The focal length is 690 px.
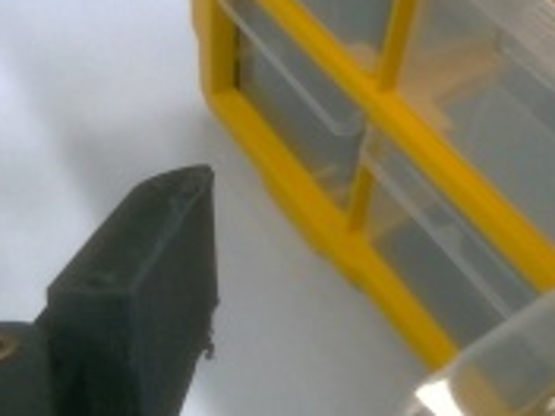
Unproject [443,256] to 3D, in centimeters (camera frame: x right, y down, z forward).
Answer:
(7.2, 2.1, 29.1)

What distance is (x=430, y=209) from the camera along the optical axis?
0.860 ft

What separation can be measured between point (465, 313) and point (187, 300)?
22.6 cm

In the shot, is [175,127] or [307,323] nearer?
[307,323]

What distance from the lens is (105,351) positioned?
7.2cm

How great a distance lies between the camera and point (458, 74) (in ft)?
0.763

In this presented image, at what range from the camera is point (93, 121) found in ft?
1.354

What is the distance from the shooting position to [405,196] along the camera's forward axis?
27.0 centimetres

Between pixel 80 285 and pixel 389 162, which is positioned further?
pixel 389 162

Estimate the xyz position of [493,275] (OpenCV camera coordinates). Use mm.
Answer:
(78, 25, 243)

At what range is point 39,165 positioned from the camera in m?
0.389

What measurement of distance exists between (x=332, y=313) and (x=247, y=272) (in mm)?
48

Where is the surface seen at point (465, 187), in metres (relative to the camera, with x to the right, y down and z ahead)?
(0.068, -0.007, 0.244)

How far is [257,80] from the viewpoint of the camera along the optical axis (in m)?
0.377

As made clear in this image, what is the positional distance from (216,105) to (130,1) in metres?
0.140

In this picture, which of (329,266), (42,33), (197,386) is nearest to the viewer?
(197,386)

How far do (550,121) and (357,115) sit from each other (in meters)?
0.096

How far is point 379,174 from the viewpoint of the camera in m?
0.278

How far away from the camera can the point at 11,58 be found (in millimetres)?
440

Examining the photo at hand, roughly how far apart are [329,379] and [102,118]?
0.675 feet

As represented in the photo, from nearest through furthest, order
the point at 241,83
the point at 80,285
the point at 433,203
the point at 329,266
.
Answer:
1. the point at 80,285
2. the point at 433,203
3. the point at 329,266
4. the point at 241,83

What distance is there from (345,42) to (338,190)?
0.286ft

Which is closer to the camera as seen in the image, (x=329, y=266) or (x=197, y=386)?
(x=197, y=386)
